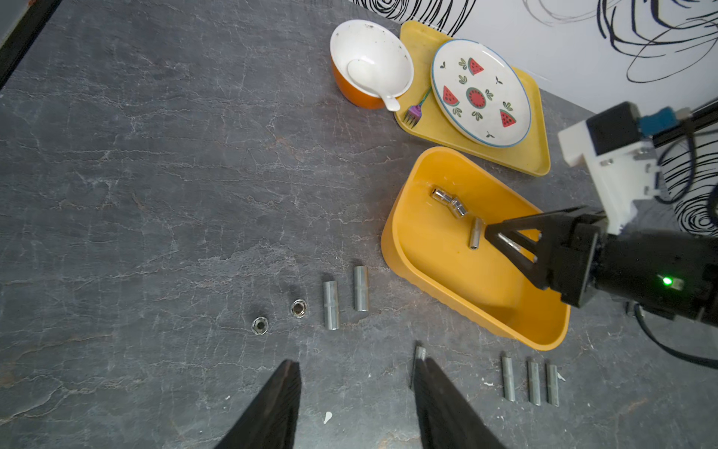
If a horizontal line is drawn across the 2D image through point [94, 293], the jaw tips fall below it.
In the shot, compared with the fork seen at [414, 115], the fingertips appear lower.
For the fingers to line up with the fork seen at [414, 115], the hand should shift 0.090 m right.
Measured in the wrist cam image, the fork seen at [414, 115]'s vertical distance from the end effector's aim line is 0.057 m up.
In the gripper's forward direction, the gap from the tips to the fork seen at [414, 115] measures 0.359 m.
